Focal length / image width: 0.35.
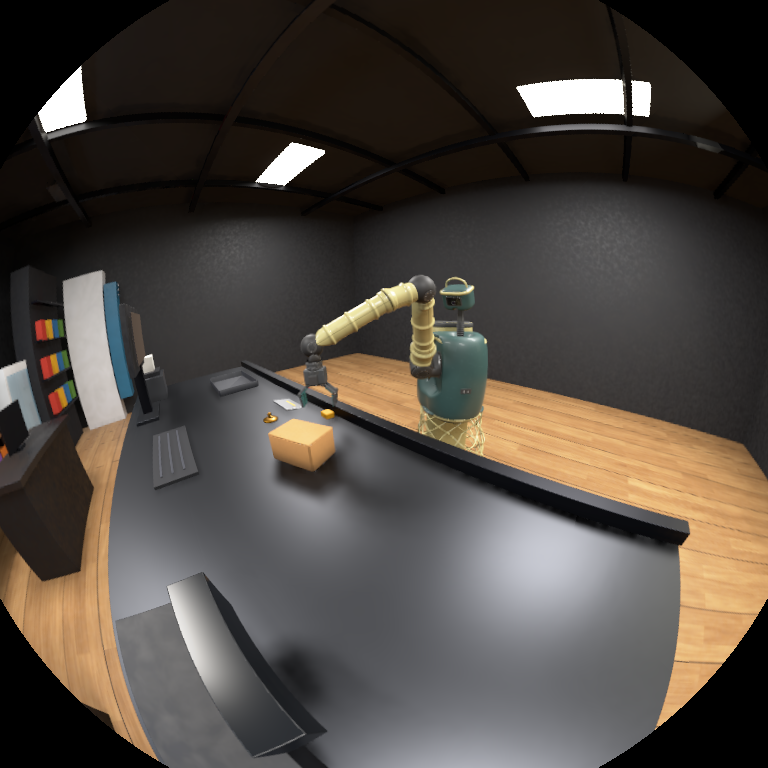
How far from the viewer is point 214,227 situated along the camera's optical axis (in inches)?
141.62

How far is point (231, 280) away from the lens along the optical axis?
416.2 cm

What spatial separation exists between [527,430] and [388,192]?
4830 mm

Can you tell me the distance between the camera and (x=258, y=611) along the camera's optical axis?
305 millimetres

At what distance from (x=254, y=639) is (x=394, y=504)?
0.44m

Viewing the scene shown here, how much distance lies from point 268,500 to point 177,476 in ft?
1.15

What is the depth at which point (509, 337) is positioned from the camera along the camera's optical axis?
13.186ft

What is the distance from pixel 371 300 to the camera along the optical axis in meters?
0.93

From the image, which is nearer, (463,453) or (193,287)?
(463,453)

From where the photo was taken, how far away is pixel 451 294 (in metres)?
1.26

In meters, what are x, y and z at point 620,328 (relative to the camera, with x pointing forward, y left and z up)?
(2.668, -3.386, 0.795)

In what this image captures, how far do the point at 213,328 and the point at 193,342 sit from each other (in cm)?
46.5

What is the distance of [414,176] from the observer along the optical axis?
10.728 ft

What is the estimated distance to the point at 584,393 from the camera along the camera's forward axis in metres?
3.29

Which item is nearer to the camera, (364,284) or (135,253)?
(135,253)

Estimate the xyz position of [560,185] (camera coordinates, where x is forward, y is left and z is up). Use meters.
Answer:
(2.588, -2.691, 3.026)

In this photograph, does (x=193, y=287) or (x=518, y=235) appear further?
(x=193, y=287)

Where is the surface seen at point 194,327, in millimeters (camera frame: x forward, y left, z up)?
(3858, 3417, 1019)

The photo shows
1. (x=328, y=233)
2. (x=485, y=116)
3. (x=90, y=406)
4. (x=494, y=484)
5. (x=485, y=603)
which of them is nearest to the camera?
(x=485, y=603)

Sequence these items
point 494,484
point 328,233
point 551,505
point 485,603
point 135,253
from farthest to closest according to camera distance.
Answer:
1. point 328,233
2. point 135,253
3. point 494,484
4. point 551,505
5. point 485,603

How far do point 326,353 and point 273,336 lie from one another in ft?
4.69

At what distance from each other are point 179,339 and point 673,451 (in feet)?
24.55

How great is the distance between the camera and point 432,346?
1283 millimetres
